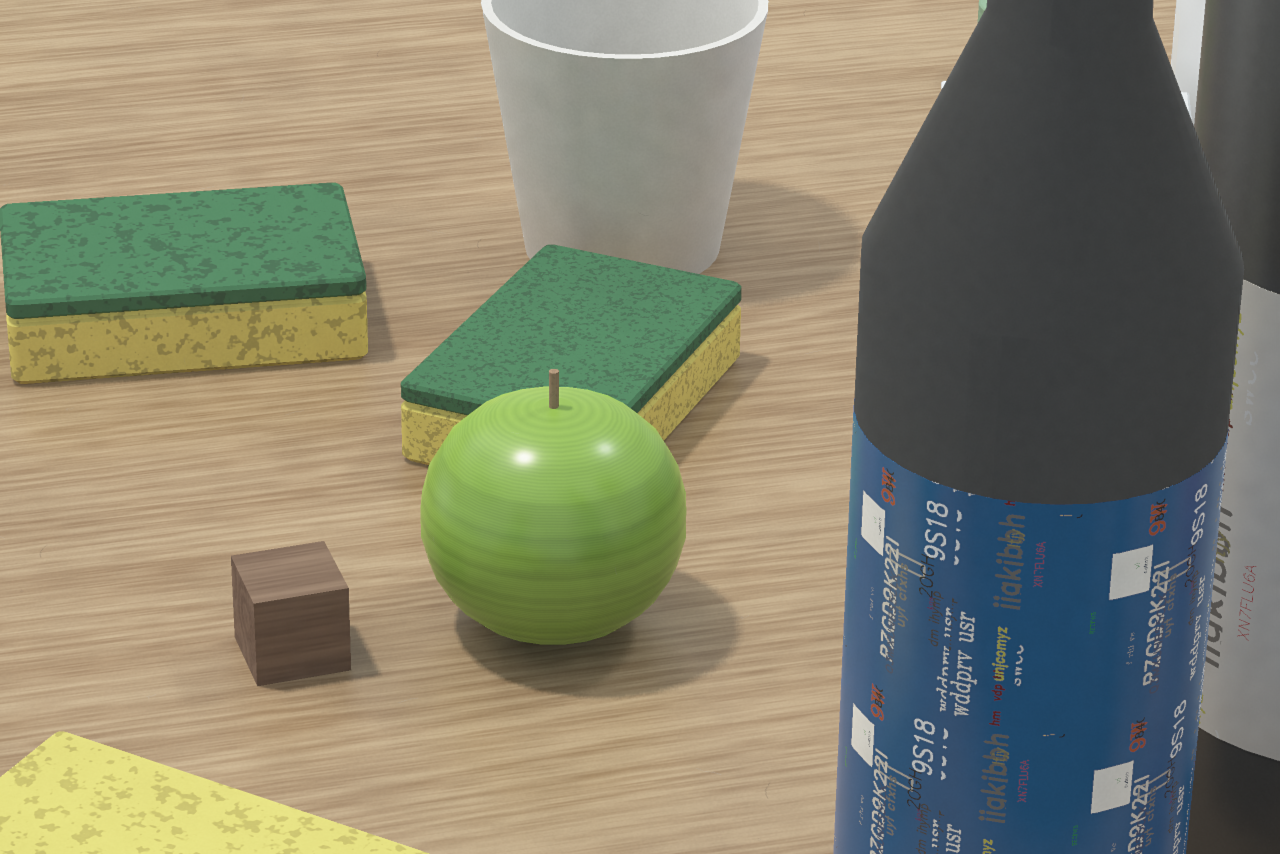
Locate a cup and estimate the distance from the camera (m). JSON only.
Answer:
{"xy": [625, 120], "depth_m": 1.098}

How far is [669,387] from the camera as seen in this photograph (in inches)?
41.10

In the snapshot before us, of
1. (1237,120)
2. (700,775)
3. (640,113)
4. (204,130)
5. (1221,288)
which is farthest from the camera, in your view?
(204,130)

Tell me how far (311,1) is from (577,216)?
251 millimetres

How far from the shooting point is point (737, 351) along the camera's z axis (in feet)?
3.581

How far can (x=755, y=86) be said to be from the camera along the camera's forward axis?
4.177 feet

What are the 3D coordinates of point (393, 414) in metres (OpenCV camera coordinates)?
(-0.071, -0.004, 1.064)

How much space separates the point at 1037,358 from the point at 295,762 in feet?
0.898

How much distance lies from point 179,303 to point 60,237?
0.052 m

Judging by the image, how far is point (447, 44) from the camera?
1.302m

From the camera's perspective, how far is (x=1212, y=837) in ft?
2.829

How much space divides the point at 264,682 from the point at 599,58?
0.242 m

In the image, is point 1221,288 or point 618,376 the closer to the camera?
point 1221,288

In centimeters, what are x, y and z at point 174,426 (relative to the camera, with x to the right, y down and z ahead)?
(-13.3, 0.0, 105.7)

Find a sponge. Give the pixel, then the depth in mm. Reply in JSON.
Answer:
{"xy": [182, 282], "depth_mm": 1075}

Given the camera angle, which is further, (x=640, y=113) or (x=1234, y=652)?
(x=640, y=113)

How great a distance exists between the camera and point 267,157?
1217mm

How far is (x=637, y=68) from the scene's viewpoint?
1087 mm

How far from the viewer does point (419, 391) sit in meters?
1.026
